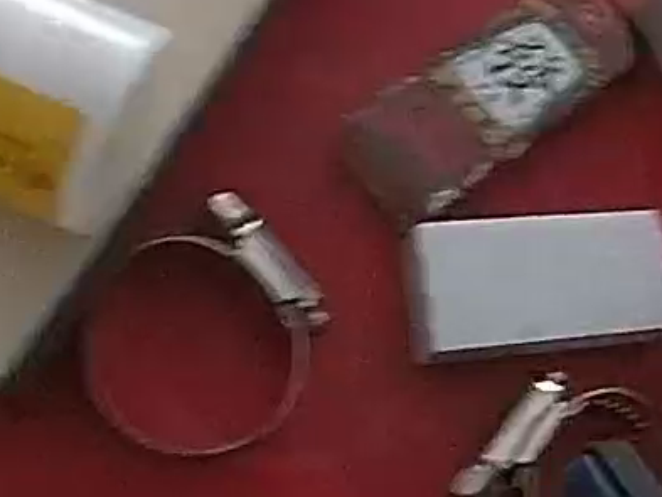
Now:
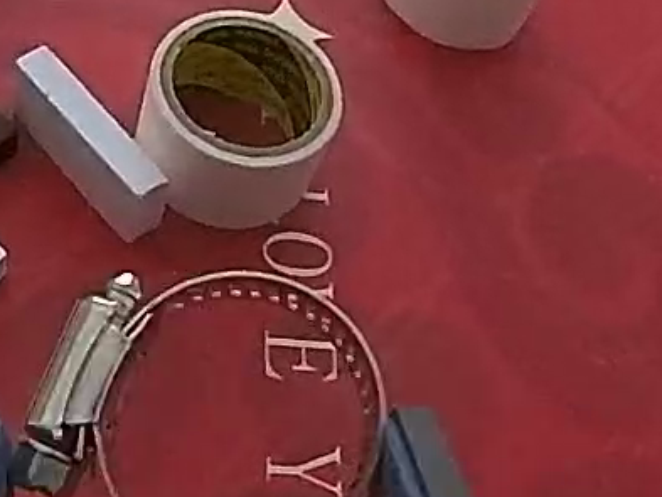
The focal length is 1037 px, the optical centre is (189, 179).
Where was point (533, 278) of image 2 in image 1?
out of view
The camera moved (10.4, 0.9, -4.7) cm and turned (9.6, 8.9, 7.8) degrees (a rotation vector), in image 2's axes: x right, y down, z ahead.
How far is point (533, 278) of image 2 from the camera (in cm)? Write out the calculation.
In image 1: out of view, so can't triangulate
Estimated depth ≈ 27.4 cm
